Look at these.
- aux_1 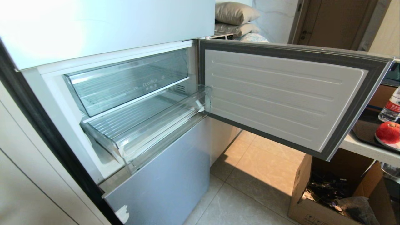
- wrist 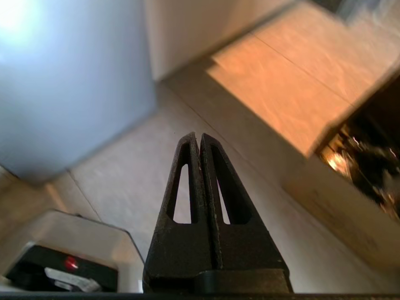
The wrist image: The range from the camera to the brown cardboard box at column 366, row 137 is 116.2 cm.
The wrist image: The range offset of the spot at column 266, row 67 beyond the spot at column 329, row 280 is 44.8 cm.
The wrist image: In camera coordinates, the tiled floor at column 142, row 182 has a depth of 106.9 cm.
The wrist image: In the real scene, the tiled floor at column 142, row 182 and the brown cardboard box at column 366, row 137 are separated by 94.2 cm, point to point.
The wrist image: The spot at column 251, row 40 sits 149.1 cm from the camera.
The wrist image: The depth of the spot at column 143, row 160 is 111.7 cm.
